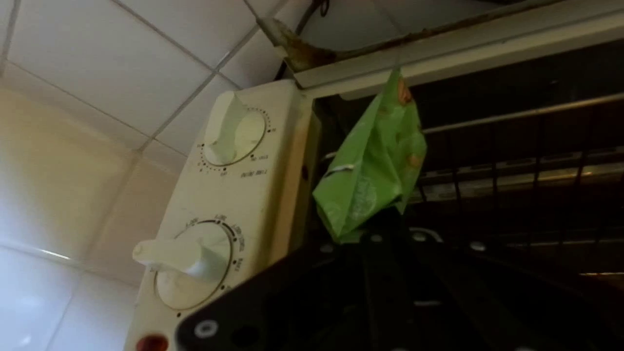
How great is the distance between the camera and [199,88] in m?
0.269

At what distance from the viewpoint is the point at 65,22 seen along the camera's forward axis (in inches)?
9.28

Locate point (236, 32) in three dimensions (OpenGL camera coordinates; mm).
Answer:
(-49, 91, -225)

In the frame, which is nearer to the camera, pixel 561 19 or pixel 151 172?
pixel 561 19

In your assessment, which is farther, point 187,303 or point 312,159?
point 312,159

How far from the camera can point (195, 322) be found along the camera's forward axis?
87 millimetres

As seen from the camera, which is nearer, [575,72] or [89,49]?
[575,72]

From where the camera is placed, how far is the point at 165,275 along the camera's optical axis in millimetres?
175

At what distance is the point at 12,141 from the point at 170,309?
0.231 metres

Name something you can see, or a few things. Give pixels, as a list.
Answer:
- green packet (375, 168)

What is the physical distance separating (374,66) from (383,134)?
64 mm

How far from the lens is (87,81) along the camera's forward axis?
0.278 meters

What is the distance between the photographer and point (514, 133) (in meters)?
0.220

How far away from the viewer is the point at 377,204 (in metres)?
0.145

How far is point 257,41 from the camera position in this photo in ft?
0.748

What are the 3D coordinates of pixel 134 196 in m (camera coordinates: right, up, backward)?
(-0.169, -0.017, -0.337)

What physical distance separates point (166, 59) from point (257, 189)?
0.431 feet

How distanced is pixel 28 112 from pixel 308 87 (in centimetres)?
25.0
